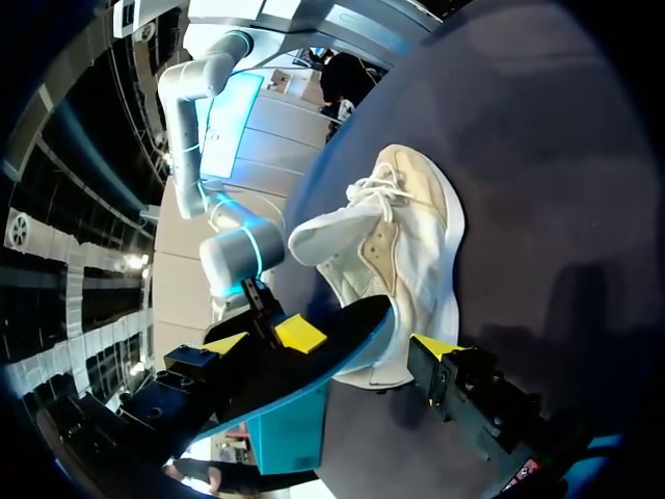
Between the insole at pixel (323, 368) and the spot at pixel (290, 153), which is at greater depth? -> The spot at pixel (290, 153).
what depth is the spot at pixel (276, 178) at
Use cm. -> Depth: 225.9 cm.
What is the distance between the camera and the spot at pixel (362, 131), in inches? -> I'd say 18.0 in.
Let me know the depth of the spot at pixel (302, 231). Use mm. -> That's 167 mm.
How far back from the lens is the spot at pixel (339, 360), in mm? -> It's roughly 121 mm from the lens.
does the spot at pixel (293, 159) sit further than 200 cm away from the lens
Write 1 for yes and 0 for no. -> 1
